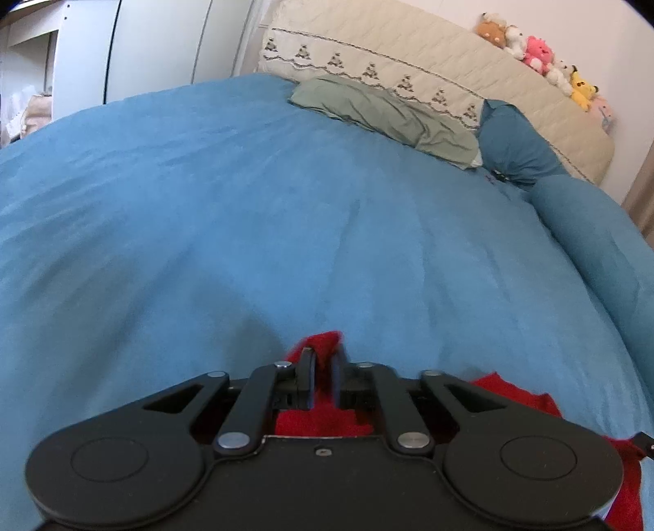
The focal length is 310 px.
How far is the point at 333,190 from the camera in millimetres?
420

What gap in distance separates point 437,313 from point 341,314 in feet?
0.354

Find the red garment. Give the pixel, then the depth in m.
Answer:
(323, 423), 0.154 m

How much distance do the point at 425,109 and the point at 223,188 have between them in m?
0.878

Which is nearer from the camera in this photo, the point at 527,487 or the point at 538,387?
the point at 527,487

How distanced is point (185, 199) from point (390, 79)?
1133mm

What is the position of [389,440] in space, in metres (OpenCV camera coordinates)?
(0.014, 0.035, 0.061)

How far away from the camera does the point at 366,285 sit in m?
0.290

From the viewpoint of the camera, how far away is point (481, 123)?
3.439 feet

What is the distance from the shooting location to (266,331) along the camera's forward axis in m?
0.216

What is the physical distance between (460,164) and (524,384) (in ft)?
2.583

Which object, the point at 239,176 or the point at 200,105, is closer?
the point at 239,176

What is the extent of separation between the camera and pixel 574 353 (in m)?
0.321

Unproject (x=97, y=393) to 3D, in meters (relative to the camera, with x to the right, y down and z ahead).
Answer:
(-0.139, 0.066, 0.135)

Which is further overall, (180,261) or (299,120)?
(299,120)

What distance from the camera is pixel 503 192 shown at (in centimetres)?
81.6

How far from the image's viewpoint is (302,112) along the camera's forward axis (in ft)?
2.463

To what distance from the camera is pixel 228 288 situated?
23.2 centimetres
